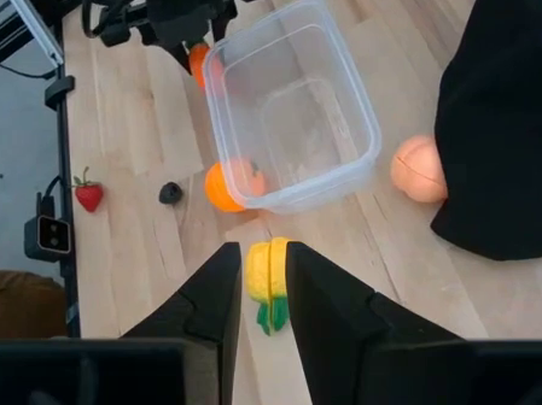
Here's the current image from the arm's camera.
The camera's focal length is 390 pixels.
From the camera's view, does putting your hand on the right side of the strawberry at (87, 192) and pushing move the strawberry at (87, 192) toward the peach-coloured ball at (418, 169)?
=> No.
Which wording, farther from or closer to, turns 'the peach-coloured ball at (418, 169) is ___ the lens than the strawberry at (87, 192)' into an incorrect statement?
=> Farther from.
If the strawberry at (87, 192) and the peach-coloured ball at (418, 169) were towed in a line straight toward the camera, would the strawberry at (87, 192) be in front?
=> No.
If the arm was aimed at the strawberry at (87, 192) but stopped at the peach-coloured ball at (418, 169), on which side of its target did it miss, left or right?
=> Right.
